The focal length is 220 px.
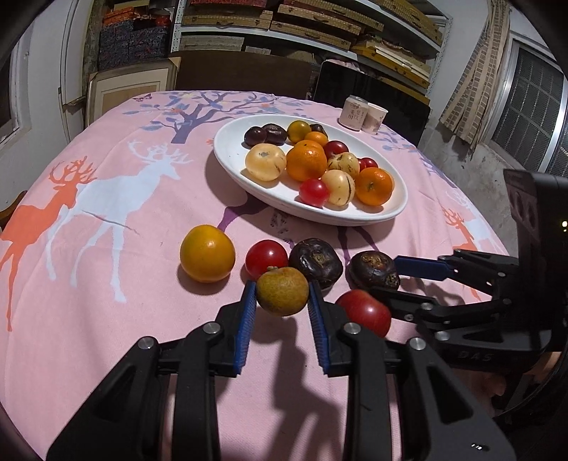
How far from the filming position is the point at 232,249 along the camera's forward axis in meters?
0.14

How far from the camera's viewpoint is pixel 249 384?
10.4 centimetres

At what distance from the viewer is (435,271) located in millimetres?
152

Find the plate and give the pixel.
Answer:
(231, 156)

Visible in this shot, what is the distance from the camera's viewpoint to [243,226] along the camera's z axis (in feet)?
0.62

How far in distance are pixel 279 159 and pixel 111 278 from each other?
188 mm

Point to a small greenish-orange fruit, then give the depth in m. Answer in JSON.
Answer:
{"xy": [282, 296], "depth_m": 0.104}

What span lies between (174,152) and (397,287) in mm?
302

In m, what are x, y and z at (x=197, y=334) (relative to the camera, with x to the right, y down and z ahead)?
(-0.030, 0.037, 0.069)

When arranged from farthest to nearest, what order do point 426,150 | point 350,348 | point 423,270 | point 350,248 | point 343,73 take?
point 426,150, point 343,73, point 350,248, point 423,270, point 350,348

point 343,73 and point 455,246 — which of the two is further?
point 343,73

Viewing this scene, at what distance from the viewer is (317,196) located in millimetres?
203

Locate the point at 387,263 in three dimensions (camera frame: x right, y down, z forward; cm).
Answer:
(9.0, 2.5, 16.8)

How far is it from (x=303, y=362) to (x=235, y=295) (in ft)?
0.21

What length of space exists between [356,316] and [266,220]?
121 millimetres

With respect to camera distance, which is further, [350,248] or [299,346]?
[350,248]

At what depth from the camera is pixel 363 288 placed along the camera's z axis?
0.16 meters

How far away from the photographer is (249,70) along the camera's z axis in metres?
1.04

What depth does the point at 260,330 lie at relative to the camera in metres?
0.13
